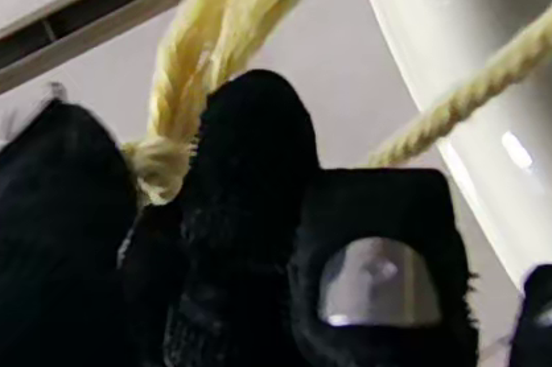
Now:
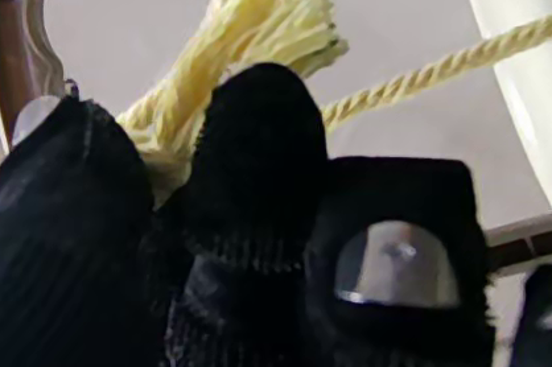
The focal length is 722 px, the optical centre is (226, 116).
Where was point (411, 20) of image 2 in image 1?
[366, 86]
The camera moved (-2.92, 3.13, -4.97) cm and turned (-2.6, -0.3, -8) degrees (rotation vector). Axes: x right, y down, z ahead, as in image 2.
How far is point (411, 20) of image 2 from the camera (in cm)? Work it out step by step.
Match in image 1: (366, 86)
Lens distortion: small
With the camera's turn undone = (366, 86) rotated by (2.6, 0.3, 8) degrees = (375, 73)
Parallax in y = 73 - 20 = 53 px
Pixels from centre = 73 - 116 = -43 px
Depth = (focal length · move down - pixels from centre · move ahead) / parallax = (722 · 3.13 - (-43) · (-4.97)) / 53 = (2259.86 - 213.71) / 53 = 2046.15 / 53 = 38.6 cm
